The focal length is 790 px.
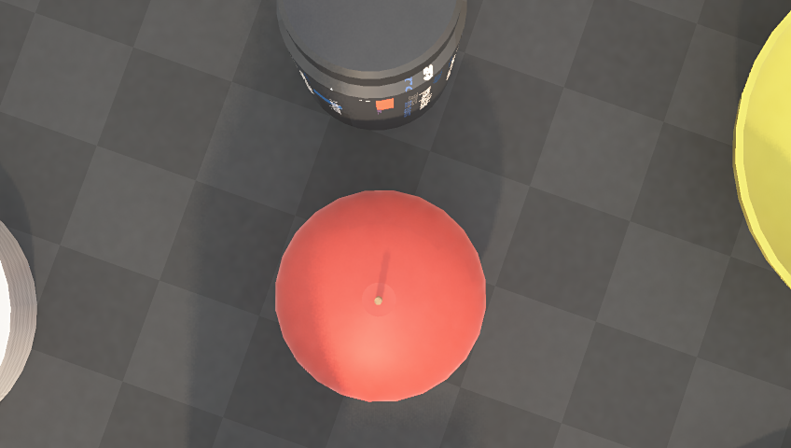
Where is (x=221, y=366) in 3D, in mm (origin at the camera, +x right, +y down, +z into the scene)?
(-76, 62, 349)

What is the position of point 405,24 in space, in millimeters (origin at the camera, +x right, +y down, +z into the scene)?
(3, -65, 260)

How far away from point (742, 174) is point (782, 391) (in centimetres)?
10.8

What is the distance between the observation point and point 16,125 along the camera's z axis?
0.35m

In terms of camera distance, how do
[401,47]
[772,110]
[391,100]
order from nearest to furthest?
[401,47] → [391,100] → [772,110]

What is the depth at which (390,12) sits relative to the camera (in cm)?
26.0

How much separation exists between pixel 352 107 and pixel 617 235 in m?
0.13

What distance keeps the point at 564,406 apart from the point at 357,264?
130 millimetres

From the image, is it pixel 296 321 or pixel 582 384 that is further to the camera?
pixel 582 384

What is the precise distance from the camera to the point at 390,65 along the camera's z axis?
0.26 metres

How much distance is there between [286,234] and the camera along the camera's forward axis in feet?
1.15

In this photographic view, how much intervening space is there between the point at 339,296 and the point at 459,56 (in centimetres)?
13.6

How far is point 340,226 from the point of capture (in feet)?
0.94

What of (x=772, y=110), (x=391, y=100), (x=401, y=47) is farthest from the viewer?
(x=772, y=110)

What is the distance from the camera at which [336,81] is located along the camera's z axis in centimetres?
27.6

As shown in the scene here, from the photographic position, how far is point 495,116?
1.161 ft

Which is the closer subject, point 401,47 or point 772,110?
point 401,47

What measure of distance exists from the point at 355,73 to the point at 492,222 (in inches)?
4.66

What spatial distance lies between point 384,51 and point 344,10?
1.9 centimetres

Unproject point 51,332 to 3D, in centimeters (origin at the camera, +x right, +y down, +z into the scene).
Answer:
(-15.1, 4.8, 35.0)

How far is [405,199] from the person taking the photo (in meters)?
0.30

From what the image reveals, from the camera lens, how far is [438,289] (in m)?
0.28
